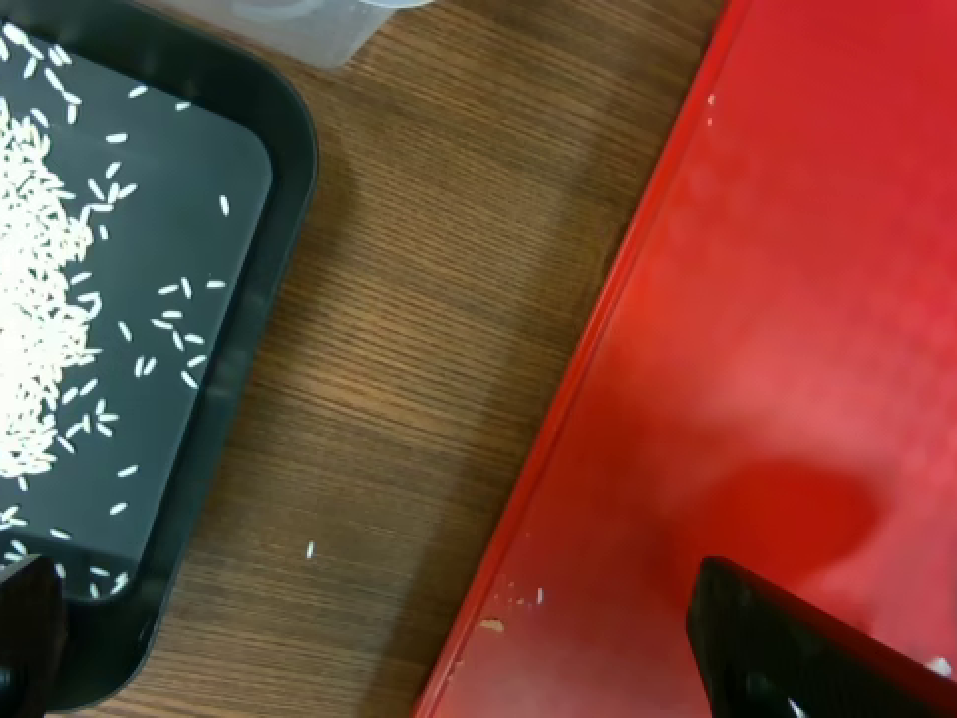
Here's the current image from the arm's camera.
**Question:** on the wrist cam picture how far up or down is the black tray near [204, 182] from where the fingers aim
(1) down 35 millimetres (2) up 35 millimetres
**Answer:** (2) up 35 millimetres

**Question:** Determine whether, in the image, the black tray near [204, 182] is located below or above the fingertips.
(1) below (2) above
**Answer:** (2) above

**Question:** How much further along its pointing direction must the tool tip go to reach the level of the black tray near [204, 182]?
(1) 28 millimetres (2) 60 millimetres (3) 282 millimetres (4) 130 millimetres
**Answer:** (4) 130 millimetres

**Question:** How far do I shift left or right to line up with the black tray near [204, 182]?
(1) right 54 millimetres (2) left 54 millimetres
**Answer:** (2) left 54 millimetres

